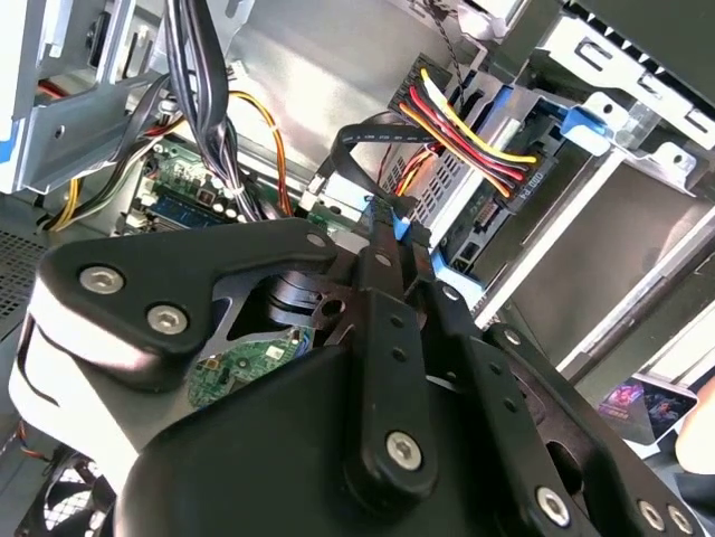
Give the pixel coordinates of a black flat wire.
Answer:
[375,133]

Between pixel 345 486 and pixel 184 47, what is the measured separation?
0.175 m

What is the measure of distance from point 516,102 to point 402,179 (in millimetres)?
84

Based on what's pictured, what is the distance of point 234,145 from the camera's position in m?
0.230

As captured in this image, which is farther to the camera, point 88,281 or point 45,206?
point 45,206

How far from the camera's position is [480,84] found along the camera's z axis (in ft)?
0.716

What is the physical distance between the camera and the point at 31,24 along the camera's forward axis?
116 millimetres

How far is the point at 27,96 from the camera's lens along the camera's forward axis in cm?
13.0

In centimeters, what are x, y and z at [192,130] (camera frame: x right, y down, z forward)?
(-8.0, -6.7, 21.6)

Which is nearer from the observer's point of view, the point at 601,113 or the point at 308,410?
the point at 308,410

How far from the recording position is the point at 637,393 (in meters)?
0.432

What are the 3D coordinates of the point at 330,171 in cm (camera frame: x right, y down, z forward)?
(-1.5, -5.5, 25.7)

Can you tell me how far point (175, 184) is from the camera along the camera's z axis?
0.305 m

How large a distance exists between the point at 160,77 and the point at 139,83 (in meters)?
0.018

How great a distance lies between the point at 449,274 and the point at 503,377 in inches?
3.76

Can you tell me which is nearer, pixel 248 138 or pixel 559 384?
pixel 559 384

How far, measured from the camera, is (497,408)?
8.0 cm

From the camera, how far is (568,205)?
174 mm
